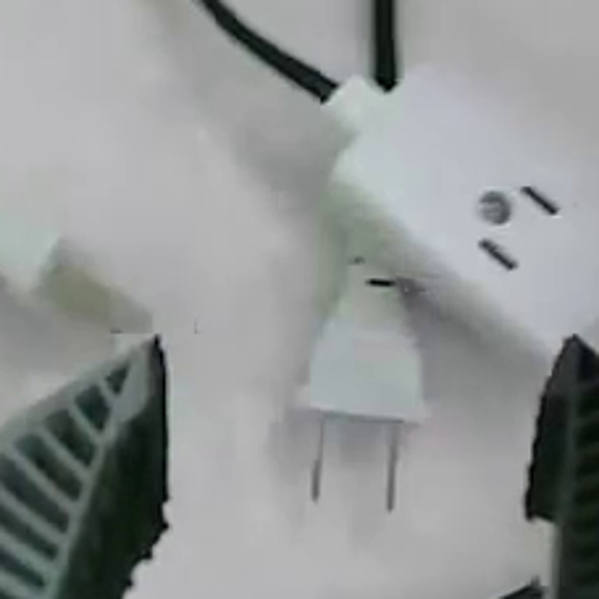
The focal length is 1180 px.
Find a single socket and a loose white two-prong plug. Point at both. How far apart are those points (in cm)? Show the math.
Single socket: pixel (495, 208), depth ≈ 19.4 cm
Loose white two-prong plug: pixel (358, 371), depth ≈ 20.4 cm
Gap in the image plane ≈ 3.5 cm
Depth gap = 20.4 − 19.4 = 1.0 cm
Total distance = √(gap in the image plane² + depth gap²) = √(3.5² + 1.0²) = 3.6 cm
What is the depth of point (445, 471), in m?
0.209
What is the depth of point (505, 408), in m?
0.209
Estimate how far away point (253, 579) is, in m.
0.212
